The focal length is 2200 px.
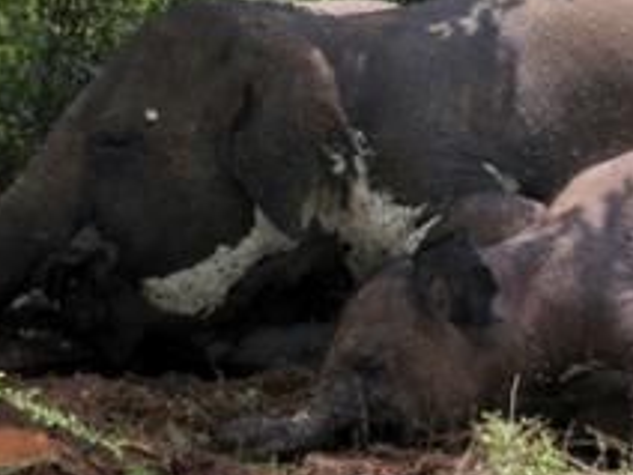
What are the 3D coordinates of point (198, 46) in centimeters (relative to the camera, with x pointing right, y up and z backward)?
(-43, 69, -791)

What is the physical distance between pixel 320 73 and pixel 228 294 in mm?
853

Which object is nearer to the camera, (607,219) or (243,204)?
(607,219)

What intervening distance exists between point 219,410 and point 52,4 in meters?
2.43

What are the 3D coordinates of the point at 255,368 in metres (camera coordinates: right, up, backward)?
(-0.21, -0.46, -7.71)

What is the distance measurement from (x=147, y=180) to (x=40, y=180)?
384 millimetres

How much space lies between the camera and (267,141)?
7707 millimetres

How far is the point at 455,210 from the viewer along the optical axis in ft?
24.0

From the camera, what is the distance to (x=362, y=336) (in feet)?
21.1

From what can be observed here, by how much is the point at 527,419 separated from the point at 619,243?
684 mm

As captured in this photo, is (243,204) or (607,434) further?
(243,204)

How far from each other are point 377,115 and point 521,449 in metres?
2.21

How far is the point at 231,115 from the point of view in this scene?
25.6 ft

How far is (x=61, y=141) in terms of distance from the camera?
26.1 ft

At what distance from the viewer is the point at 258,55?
780 centimetres

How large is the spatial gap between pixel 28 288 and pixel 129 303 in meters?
0.37

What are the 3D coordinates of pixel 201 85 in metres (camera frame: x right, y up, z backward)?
(-0.41, 0.54, -7.86)

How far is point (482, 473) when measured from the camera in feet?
18.6

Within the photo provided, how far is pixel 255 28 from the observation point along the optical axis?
7.86 meters

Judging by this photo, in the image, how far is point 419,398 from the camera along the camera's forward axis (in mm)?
6313
